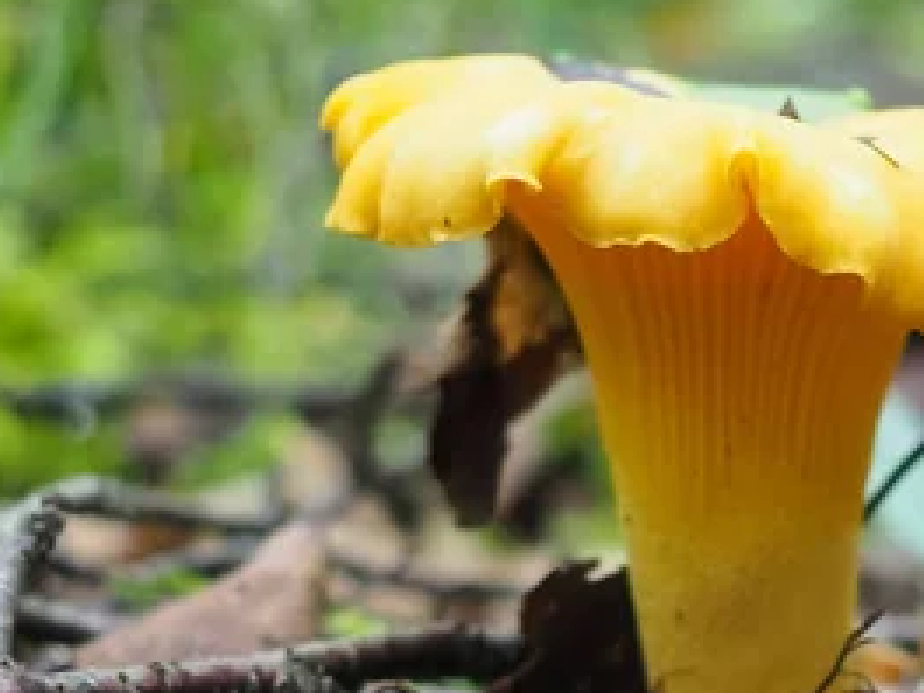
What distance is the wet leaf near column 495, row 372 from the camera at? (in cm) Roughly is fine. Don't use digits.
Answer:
twenty-three centimetres
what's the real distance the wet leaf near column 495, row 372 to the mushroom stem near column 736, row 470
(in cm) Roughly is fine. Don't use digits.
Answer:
three centimetres
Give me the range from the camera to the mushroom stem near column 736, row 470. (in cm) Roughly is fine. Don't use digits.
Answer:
twenty centimetres
